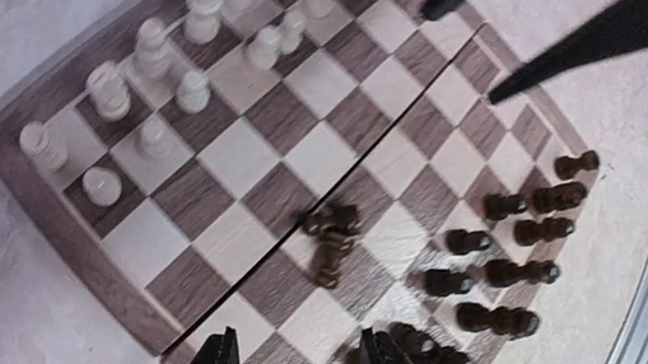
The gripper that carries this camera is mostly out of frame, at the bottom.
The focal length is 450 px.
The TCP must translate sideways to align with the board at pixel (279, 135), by 0.7 cm to the left.
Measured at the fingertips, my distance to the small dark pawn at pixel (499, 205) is 18.7 cm.
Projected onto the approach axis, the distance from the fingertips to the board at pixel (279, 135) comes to 14.1 cm.
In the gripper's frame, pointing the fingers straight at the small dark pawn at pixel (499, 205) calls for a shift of 11.8 cm to the right and 5.7 cm down.
